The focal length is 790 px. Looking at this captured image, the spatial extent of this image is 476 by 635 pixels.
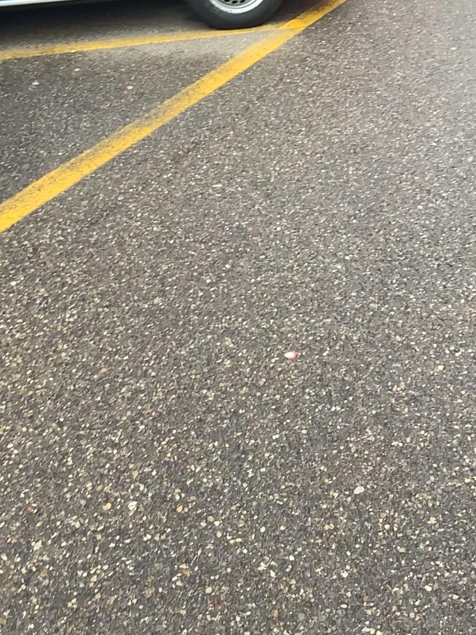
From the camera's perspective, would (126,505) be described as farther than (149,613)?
Yes

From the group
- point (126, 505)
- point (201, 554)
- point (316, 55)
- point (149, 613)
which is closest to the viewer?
point (149, 613)

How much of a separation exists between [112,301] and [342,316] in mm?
723

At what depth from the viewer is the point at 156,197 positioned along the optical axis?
3.06 metres

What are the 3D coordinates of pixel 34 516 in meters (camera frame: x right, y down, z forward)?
(-0.46, 0.45, 1.84)

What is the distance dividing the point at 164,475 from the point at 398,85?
268 centimetres

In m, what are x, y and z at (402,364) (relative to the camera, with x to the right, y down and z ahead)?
(0.46, 0.13, 2.23)

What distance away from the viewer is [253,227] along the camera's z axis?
9.37ft

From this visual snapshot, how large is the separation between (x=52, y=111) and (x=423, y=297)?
2.16 metres

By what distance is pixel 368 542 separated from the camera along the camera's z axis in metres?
1.75

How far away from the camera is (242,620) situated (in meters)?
1.62

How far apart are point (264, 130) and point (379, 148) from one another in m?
0.54

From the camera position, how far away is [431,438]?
1.99m

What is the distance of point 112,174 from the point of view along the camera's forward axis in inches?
127

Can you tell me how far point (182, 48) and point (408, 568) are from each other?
3.49m

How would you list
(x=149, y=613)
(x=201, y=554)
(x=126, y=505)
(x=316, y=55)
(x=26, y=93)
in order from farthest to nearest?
(x=316, y=55) → (x=26, y=93) → (x=126, y=505) → (x=201, y=554) → (x=149, y=613)

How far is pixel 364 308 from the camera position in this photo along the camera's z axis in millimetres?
2437

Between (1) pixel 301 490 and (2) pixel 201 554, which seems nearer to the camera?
(2) pixel 201 554

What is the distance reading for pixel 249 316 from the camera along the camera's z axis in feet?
7.96

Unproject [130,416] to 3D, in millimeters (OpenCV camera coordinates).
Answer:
(-279, 256, 2092)

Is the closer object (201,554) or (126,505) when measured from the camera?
(201,554)

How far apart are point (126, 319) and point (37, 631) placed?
101 centimetres

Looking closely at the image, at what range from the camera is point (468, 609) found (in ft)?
5.31
